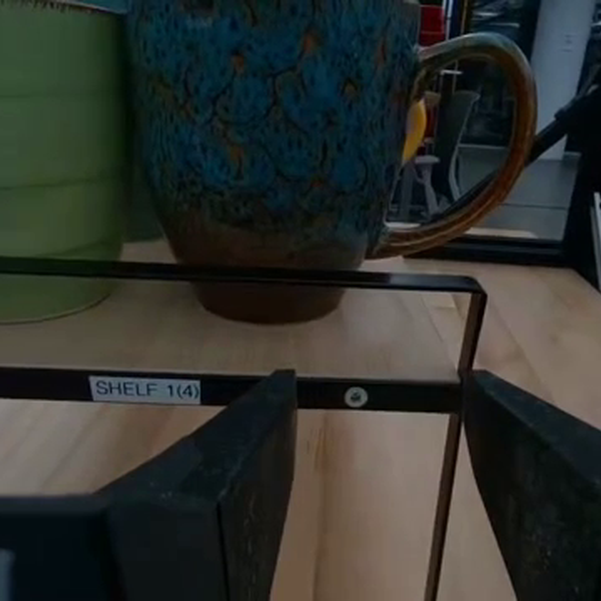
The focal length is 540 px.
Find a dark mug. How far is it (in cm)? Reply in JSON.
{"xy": [279, 82], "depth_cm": 15.1}
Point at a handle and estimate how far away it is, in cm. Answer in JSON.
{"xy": [491, 47], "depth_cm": 17.5}
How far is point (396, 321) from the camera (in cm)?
21.2
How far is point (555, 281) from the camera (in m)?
0.706
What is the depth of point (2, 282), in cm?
18.3
